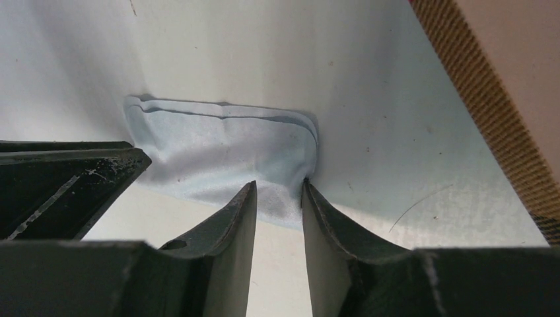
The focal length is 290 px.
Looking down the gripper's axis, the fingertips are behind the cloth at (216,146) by 3.0 cm.
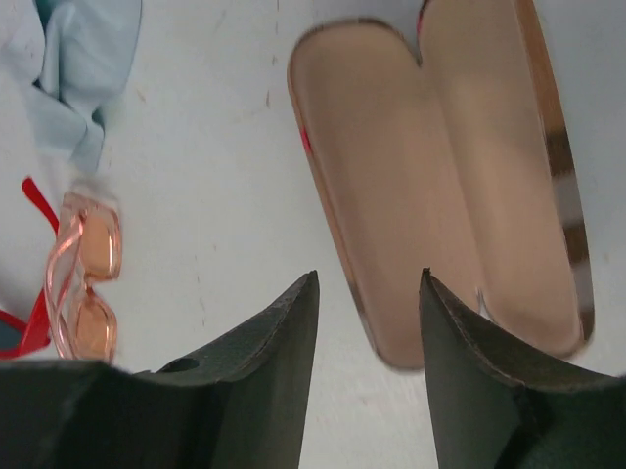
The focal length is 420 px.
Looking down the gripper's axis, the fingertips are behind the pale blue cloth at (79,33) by 16.2 cm.
